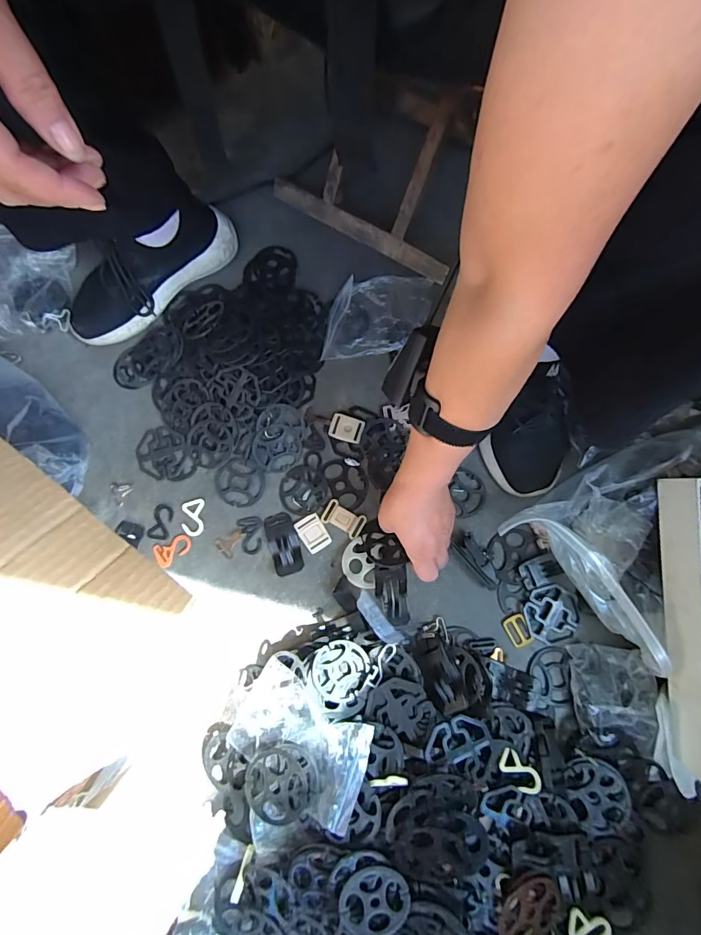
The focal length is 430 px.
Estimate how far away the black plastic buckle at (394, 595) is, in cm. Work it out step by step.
Opposite edges: (391, 566), (395, 627)
True size: about 6.5 cm
Apparent size = sqrt((395 - 391)^2 + (627 - 566)^2) = 61 px
Depth = focal length * true size / apparent size = 430 * 6.5 / 61 = 45.8 cm
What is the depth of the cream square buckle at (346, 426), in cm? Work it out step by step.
Opposite edges: (329, 423), (362, 434)
True size: about 4.3 cm
Apparent size = sqrt((362 - 329)^2 + (434 - 423)^2) = 35 px
Depth = focal length * true size / apparent size = 430 * 4.3 / 35 = 52.8 cm
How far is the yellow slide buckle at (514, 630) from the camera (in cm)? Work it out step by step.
Opposite edges: (510, 615), (525, 647)
True size: about 4.0 cm
Apparent size = sqrt((525 - 510)^2 + (647 - 615)^2) = 35 px
Depth = focal length * true size / apparent size = 430 * 4.0 / 35 = 49.1 cm
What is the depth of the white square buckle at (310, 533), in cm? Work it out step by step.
Opposite edges: (303, 517), (323, 549)
True size: about 4.5 cm
Apparent size = sqrt((323 - 303)^2 + (549 - 517)^2) = 38 px
Depth = focal length * true size / apparent size = 430 * 4.5 / 38 = 50.9 cm
